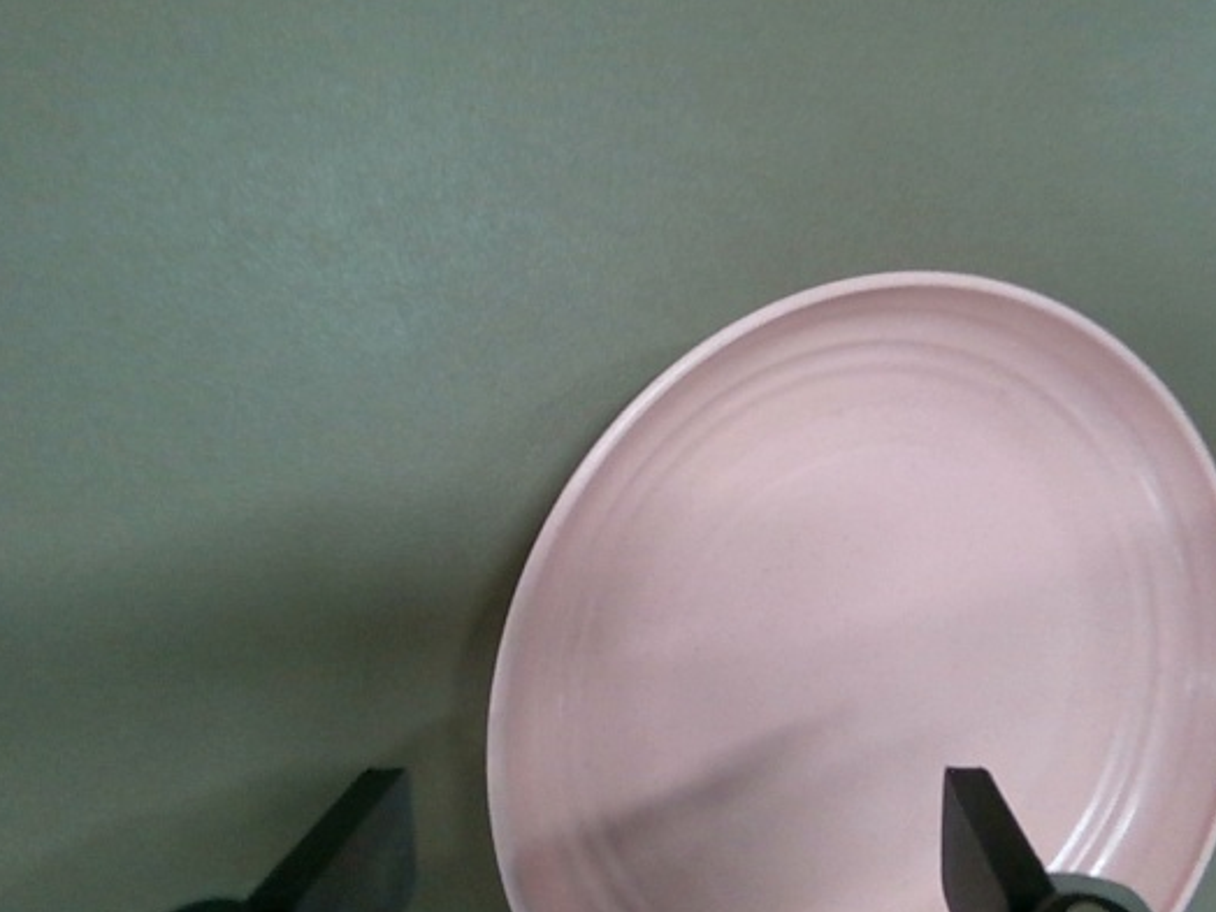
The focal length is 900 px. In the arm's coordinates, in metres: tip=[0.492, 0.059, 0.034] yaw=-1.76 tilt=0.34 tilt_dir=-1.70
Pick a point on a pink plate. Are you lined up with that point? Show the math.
Pink plate: pixel (906, 532)
Going straight down, the gripper lands at: (629, 713)
Gap right in the picture ≈ 0.073 m
Gap up in the picture ≈ 0.036 m
Picture right, in the arm's axes = (cos(yaw), sin(yaw)) = (cos(-1.76), sin(-1.76)) = (-0.188, -0.982)
Picture up, in the arm's axes = (-sin(yaw), cos(yaw)) = (0.982, -0.188)
Move = gap right × picture right + gap up × picture up = 0.073 × (-0.188, -0.982) + 0.036 × (0.982, -0.188) = (0.022, -0.078) m
Goal = tip + move = (0.492, 0.059) + (0.022, -0.078) = (0.514, -0.019) m
Length of the move = √(0.022² + (-0.078)²) = 0.081 m
Lined up (within 0.02 m)? 0.081 ≥ 0.02, so no
